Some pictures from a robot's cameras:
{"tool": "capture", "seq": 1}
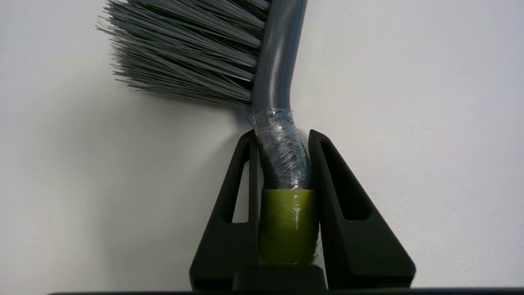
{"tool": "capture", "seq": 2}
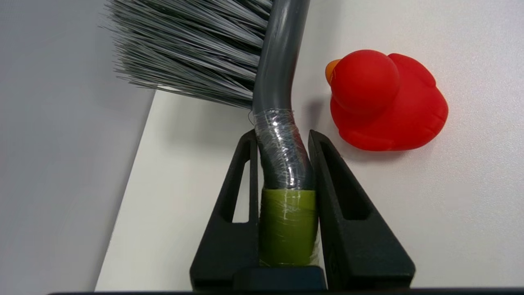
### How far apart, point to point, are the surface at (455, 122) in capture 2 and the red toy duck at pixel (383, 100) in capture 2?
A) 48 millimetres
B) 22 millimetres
A

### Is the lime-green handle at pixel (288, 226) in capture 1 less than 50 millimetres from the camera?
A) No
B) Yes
A

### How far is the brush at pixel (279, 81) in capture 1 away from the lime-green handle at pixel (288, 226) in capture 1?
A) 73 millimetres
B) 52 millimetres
B

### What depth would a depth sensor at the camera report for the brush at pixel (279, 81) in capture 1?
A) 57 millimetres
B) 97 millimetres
B

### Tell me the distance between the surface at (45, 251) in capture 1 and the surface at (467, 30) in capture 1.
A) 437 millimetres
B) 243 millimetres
B

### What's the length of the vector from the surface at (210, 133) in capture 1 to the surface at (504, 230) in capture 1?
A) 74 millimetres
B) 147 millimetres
B

